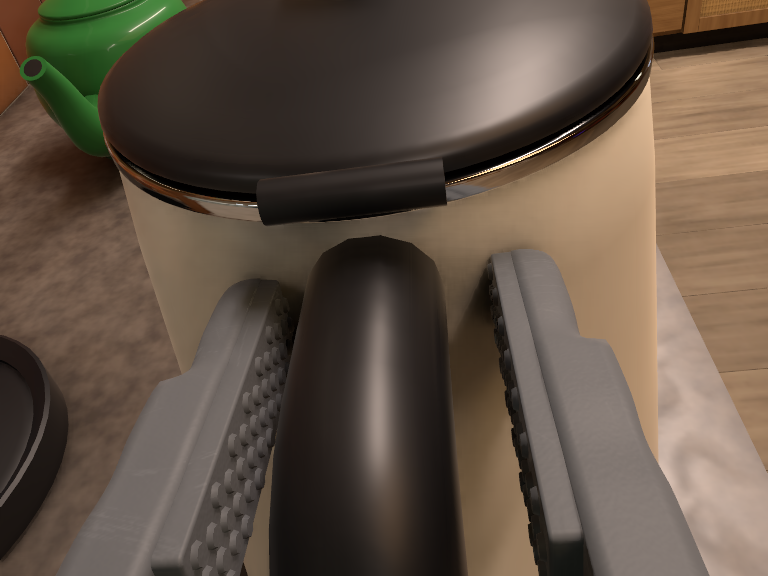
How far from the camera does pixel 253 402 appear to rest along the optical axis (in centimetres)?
9.8

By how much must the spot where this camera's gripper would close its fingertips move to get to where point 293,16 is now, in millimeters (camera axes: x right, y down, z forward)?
(-20, -52, 6)

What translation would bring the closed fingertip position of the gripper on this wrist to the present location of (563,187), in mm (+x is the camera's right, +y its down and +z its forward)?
(29, -13, -18)

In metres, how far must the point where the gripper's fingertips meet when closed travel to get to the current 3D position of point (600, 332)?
0.045

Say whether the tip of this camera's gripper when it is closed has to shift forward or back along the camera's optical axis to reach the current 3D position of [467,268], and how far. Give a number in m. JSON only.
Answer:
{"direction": "back", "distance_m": 0.018}

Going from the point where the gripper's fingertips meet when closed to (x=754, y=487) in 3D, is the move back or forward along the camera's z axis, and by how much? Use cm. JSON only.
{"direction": "forward", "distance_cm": 13.3}

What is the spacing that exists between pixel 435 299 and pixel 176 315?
67mm

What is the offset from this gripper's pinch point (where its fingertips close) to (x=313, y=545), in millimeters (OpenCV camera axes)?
(-9, 32, -61)

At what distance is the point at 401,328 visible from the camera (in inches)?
3.67

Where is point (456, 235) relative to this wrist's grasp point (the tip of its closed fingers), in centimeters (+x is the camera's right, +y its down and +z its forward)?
(1.0, -0.4, -2.2)

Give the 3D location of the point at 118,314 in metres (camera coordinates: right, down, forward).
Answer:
(-0.161, 0.016, 0.411)

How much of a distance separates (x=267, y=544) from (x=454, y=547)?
11.9cm

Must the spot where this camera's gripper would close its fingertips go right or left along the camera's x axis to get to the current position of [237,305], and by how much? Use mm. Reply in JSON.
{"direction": "left", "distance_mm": 26}

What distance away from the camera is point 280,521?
0.078 metres

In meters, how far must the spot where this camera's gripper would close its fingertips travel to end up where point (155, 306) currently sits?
0.311

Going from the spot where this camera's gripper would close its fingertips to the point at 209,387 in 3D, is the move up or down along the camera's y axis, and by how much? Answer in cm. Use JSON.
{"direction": "down", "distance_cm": 1.8}

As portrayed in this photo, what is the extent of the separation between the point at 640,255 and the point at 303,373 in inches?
3.43

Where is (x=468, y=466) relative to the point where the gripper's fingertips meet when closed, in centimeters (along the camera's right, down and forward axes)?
(1.6, 4.2, 0.8)

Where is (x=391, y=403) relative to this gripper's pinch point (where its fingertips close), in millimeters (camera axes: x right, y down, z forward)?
(-1, 18, -53)

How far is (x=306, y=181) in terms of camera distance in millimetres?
101
